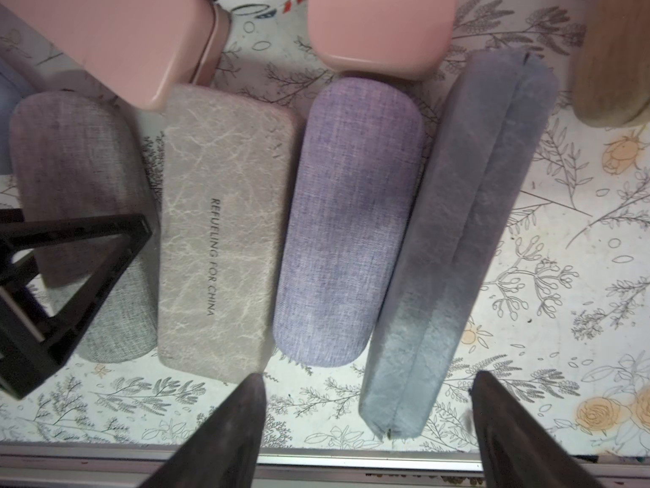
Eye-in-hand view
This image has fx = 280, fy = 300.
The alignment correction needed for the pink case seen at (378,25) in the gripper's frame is 0.4 centimeters to the right and 11.0 centimeters up.
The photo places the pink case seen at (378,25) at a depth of 13.9 centimeters.
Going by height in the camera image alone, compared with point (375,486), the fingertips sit higher.
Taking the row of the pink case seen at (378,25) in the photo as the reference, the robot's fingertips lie below it.
